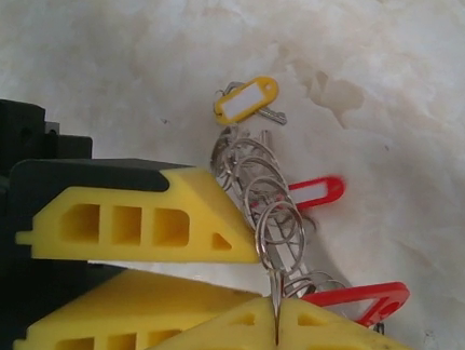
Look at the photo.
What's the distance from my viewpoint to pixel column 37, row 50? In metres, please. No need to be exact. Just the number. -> 0.39
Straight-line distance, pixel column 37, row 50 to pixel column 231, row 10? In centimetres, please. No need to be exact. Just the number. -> 18
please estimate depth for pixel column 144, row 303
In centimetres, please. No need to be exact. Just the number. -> 13
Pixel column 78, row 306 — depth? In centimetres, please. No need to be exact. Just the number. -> 13
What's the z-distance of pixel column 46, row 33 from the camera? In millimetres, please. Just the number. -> 391
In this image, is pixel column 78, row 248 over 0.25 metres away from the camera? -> no
